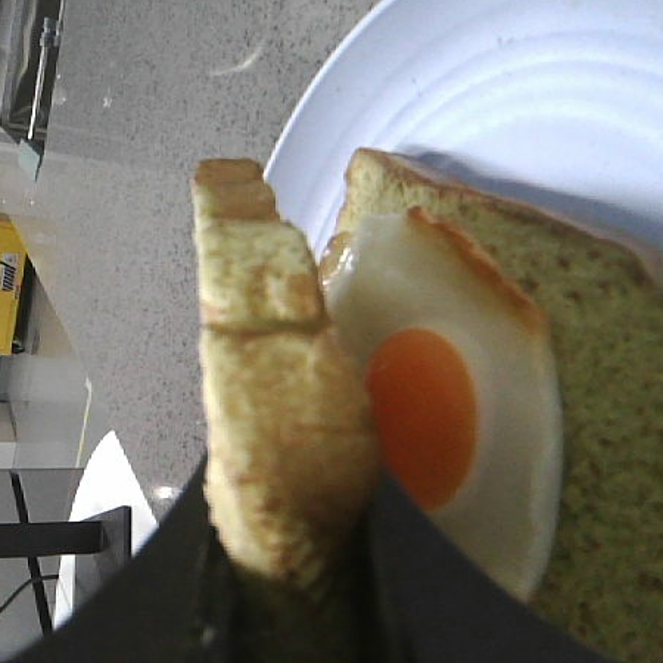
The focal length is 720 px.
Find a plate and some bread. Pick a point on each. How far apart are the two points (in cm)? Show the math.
Plate: at (576, 84), depth ≈ 16.5 cm
Bread: at (290, 478), depth ≈ 7.7 cm
Offset across the image ≈ 9.4 cm
Depth offset = 16.5 − 7.7 = 8.8 cm
Total distance = √(offset across the image² + depth offset²) = √(9.4² + 8.8²) = 12.9 cm
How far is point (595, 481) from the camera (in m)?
0.127
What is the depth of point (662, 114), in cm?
14.4
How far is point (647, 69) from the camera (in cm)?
14.6
